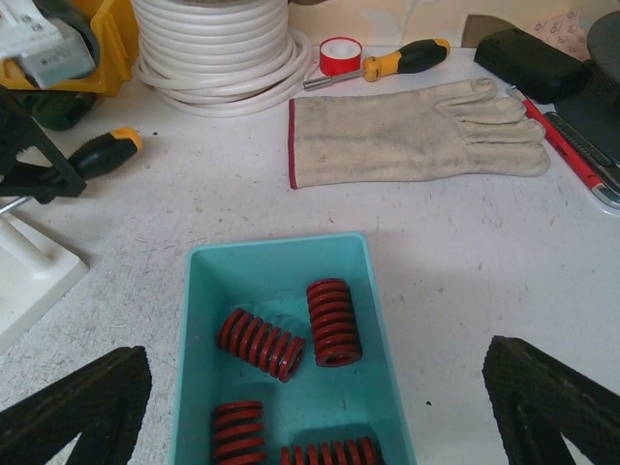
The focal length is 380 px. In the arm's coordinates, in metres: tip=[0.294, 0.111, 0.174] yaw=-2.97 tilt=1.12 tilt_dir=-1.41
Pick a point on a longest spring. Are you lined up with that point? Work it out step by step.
Longest spring: at (237, 443)
Where the gripper would land if it went straight down: (310, 444)
Gap right in the picture ≈ -0.040 m
Gap up in the picture ≈ -0.001 m
Picture right, in the arm's axes = (cos(yaw), sin(yaw)) = (cos(-2.97), sin(-2.97)) = (-0.985, -0.171)
Picture up, in the arm's axes = (-sin(yaw), cos(yaw)) = (0.171, -0.985)
Move = gap right × picture right + gap up × picture up = -0.040 × (-0.985, -0.171) + (-0.001) × (0.171, -0.985) = (0.039, 0.008) m
New position = tip + move = (0.294, 0.111) + (0.039, 0.008) = (0.333, 0.119) m
Distance to move = √(0.039² + 0.008²) = 0.040 m
Lined up (within 0.02 m)? 0.040 ≥ 0.02, so no
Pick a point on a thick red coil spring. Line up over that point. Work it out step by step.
Thick red coil spring: at (253, 339)
Where the gripper would land if it went straight down: (310, 444)
Gap right in the picture ≈ -0.037 m
Gap up in the picture ≈ 0.057 m
Picture right, in the arm's axes = (cos(yaw), sin(yaw)) = (cos(-2.97), sin(-2.97)) = (-0.985, -0.171)
Picture up, in the arm's axes = (-sin(yaw), cos(yaw)) = (0.171, -0.985)
Move = gap right × picture right + gap up × picture up = -0.037 × (-0.985, -0.171) + 0.057 × (0.171, -0.985) = (0.046, -0.050) m
New position = tip + move = (0.294, 0.111) + (0.046, -0.050) = (0.340, 0.061) m
Distance to move = √(0.046² + (-0.050)²) = 0.068 m
Already lined up (within 0.02 m)? 0.068 ≥ 0.02, so no
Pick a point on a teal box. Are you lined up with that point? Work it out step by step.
Teal box: at (347, 402)
Where the gripper would land if it went straight down: (310, 444)
Gap right in the picture ≈ 0.024 m
Gap up in the picture ≈ 0.025 m
Picture right, in the arm's axes = (cos(yaw), sin(yaw)) = (cos(-2.97), sin(-2.97)) = (-0.985, -0.171)
Picture up, in the arm's axes = (-sin(yaw), cos(yaw)) = (0.171, -0.985)
Move = gap right × picture right + gap up × picture up = 0.024 × (-0.985, -0.171) + 0.025 × (0.171, -0.985) = (-0.019, -0.029) m
New position = tip + move = (0.294, 0.111) + (-0.019, -0.029) = (0.275, 0.082) m
Distance to move = √((-0.019)² + (-0.029)²) = 0.035 m
Lined up (within 0.02 m)? 0.035 ≥ 0.02, so no
